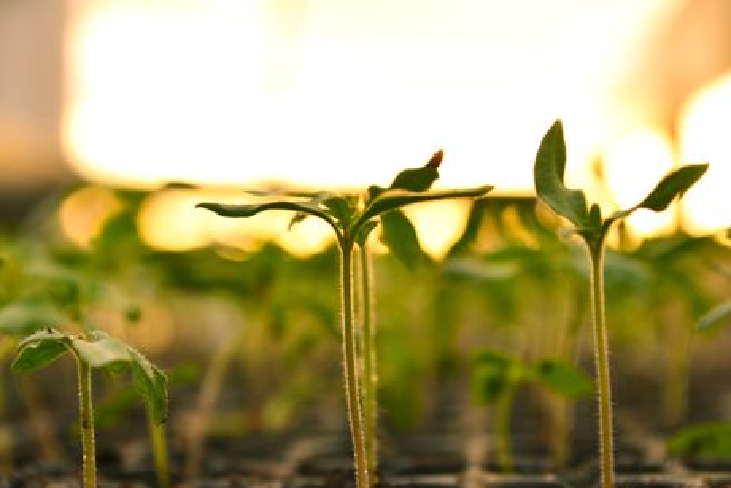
The camera is separated from the leaf pair located at (366, 212) by 0.230 meters.
The camera depth at the green stem located at (353, 382) is 0.245 meters.
The plant stem located at (603, 382) appears at a camera distance of 0.247 meters.
Relative to the camera, the young plant located at (595, 251) sits at a depth of 0.244 meters.
Relative to the camera, the spot at pixel (399, 363) sits at a depth of 0.352 meters.
The distance between the camera and the green leaf located at (267, 207) comes out to 0.225 meters.
The distance between the lens and the spot at pixel (488, 390) is 0.304 meters.
The spot at pixel (396, 229) sits 0.253 meters from the camera.
